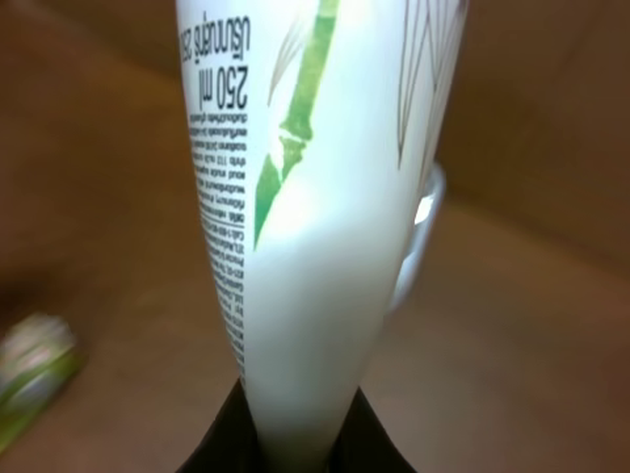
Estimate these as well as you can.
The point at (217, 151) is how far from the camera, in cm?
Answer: Its depth is about 6.5 centimetres.
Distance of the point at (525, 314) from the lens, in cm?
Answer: 39.2 centimetres or so.
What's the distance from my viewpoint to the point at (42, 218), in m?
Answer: Somewhere near 0.455 metres.
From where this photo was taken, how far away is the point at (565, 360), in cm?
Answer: It's about 37.4 centimetres away.
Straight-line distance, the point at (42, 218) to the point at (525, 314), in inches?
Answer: Best guess: 19.8 inches.
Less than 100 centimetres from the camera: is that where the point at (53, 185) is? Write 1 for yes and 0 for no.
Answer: 1
